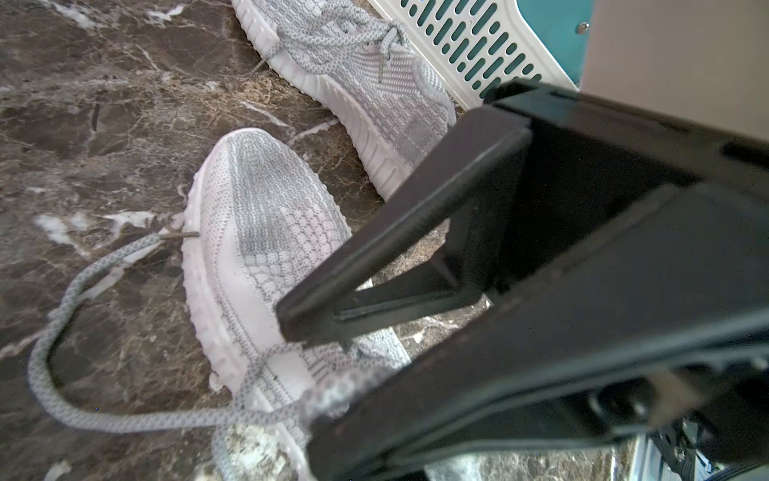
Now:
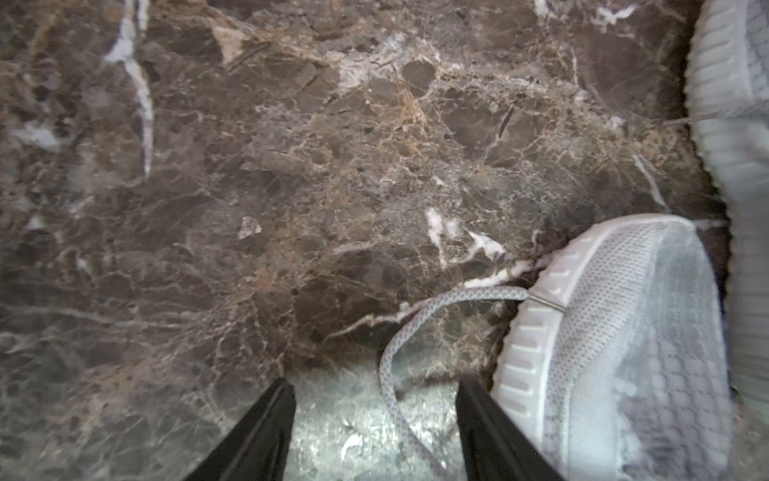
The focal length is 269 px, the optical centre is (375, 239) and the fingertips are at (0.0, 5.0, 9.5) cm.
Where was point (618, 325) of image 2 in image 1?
[224, 218]
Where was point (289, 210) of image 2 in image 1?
out of view
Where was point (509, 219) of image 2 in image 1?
[145, 189]
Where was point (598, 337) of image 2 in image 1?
[216, 235]
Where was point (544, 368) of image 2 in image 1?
[204, 283]
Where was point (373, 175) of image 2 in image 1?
out of view
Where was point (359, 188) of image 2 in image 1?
out of view
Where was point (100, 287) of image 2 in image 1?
out of view
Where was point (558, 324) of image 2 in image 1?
[200, 245]
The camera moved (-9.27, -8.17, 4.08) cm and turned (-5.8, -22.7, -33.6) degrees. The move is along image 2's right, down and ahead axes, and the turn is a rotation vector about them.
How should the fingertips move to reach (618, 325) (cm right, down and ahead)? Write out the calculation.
Match in image 1: (224, 218)
Lens distortion: small
Corrected for the turn = (224, 218) rotated by (5.8, 22.7, 33.6) degrees = (376, 151)
Shift in x = 376 − 618 = -242 px
Pixels from centre = 376 − 375 = 1 px
Depth = (focal length × move right − pixels from centre × move ahead) / shift = (269 × (-9.27) − 1 × 4.08) / (-242) = (-2493.63 − 4.08) / (-242) = -2497.71 / (-242) = 10.3 cm
Right of the camera ≈ 9.3 cm
Down from the camera ≈ 3.1 cm
From the fingertips = (right, down, depth) − fingertips = (9.3, 3.1, 10.3) − (0.0, 5.0, 9.5) = (9.3, -1.9, 0.8) cm
Would the fingertips close on that exact spot? no
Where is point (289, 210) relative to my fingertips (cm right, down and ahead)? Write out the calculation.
Match in image 1: out of view, so can't triangulate
Depth by eye ≈ 11.8 cm
Right of the camera = (x − centre x) × depth / focal length = (289 − 375) × 11.8 / 269 = -3.8 cm
Down from the camera = (y − centre y) × depth / focal length = (210 − 239) × 11.8 / 269 = -1.3 cm
From the fingertips = (right, down, depth) − fingertips = (-3.8, -1.3, 11.8) − (0.0, 5.0, 9.5) = (-3.8, -6.3, 2.3) cm
Would the fingertips close on that exact spot? no
